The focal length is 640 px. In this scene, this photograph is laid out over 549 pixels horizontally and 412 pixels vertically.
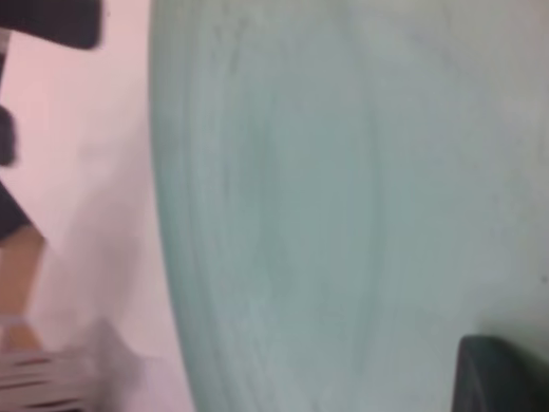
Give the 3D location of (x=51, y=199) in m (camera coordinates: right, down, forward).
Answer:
(-0.216, -0.007, 0.626)

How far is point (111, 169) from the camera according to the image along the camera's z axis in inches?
21.51

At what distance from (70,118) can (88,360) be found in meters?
0.223

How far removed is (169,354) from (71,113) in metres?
0.262

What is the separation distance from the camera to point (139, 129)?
51.5 cm

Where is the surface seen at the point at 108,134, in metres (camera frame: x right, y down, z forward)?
(-0.142, -0.061, 0.554)

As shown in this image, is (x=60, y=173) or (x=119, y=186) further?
(x=60, y=173)

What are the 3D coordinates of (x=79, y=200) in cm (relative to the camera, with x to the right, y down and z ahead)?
(-17.7, -0.5, 58.5)

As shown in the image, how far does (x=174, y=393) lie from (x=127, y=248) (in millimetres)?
126

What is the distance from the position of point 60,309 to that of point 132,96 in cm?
21.7

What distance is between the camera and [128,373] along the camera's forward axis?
20.07 inches

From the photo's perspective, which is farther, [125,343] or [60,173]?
[60,173]

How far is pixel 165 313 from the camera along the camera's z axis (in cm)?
47.8

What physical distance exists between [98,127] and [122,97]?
0.150 ft

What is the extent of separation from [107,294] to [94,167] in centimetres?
11.3

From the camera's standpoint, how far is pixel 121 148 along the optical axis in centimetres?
53.6

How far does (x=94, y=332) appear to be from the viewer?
55.3 centimetres

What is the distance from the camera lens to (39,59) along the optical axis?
2.156 feet

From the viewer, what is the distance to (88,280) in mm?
566

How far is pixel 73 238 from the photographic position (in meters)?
0.590
